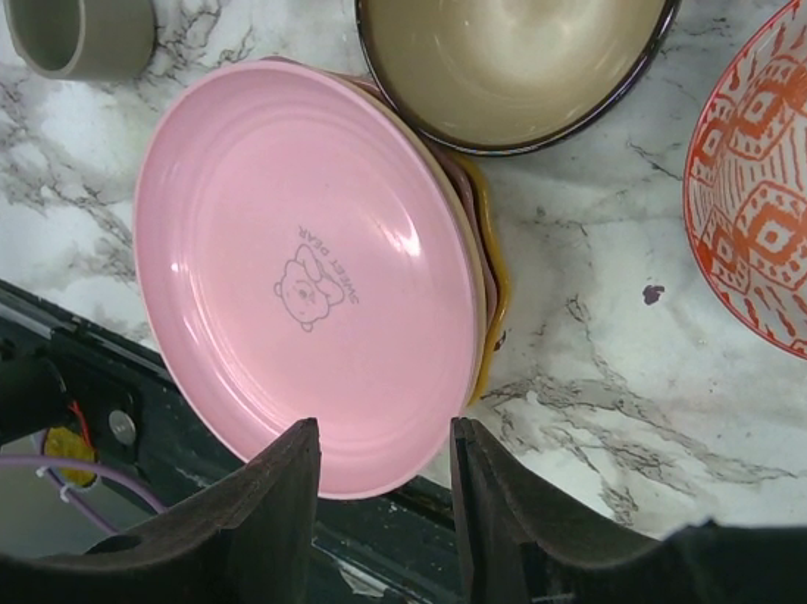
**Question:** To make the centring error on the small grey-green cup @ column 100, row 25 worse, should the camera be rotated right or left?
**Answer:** Right.

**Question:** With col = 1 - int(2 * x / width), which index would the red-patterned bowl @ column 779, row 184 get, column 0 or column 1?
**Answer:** Column 0.

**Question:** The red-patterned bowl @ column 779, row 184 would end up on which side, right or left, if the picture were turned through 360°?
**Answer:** Right.

